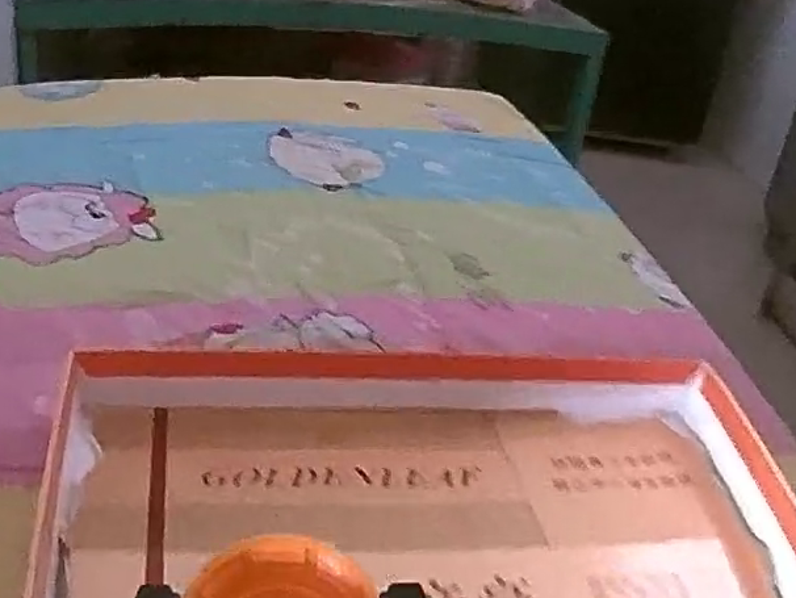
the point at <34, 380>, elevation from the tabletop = 0 inches.
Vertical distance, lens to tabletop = 9 inches.
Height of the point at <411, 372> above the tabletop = 1 inch.
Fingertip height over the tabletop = 5 inches.
